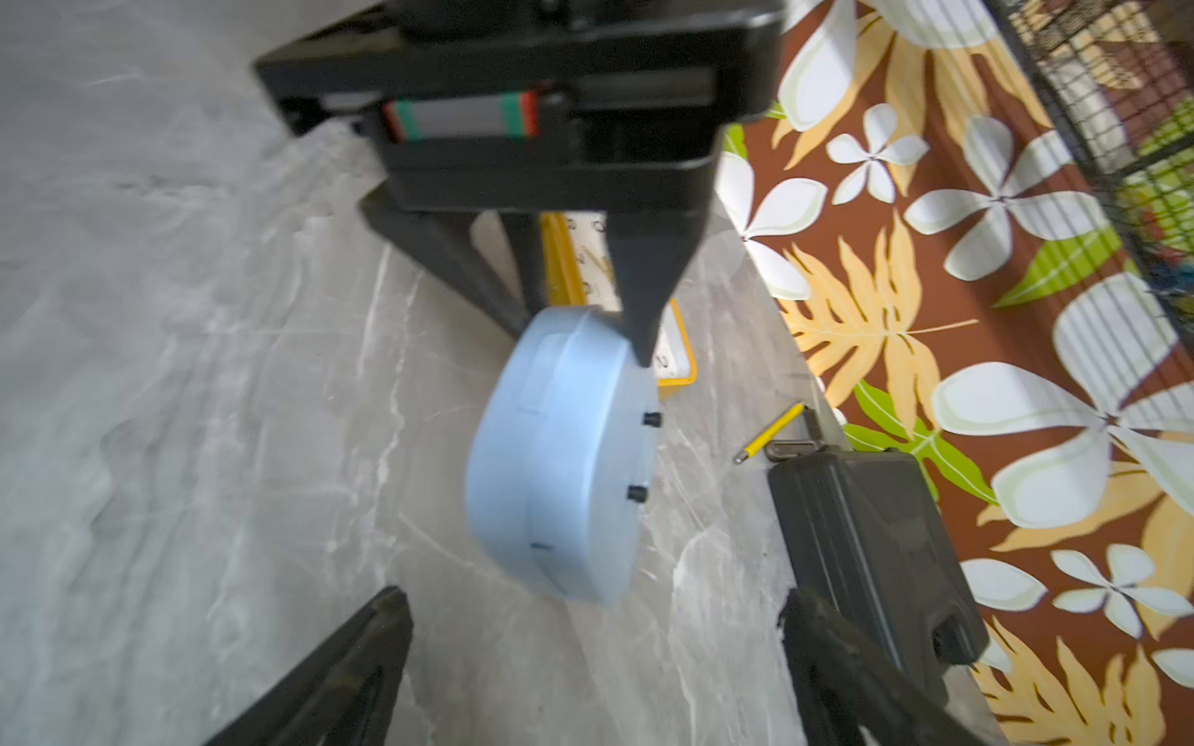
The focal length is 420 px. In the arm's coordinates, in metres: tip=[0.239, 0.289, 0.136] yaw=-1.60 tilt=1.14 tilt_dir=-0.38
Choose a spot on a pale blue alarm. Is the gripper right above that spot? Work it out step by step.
Pale blue alarm: pixel (561, 452)
Going straight down, the gripper lands at: (419, 629)
Offset right in the picture ≈ -0.008 m, after correcting for the viewing angle (in raw pixels, the point is right of the landing spot)
Offset up in the picture ≈ 0.036 m
Picture right, in the arm's axes = (cos(yaw), sin(yaw)) = (cos(-1.60), sin(-1.60)) = (-0.029, -1.000)
Picture up, in the arm's axes = (-sin(yaw), cos(yaw)) = (1.000, -0.029)
Move = offset right × picture right + offset up × picture up = -0.008 × (-0.029, -1.000) + 0.036 × (1.000, -0.029) = (0.036, 0.007) m
Target = tip + move = (0.239, 0.289) + (0.036, 0.007) = (0.275, 0.296) m
Length of the move = √(0.036² + 0.007²) = 0.037 m
Lined up (within 0.02 m)? 0.037 ≥ 0.02, so no
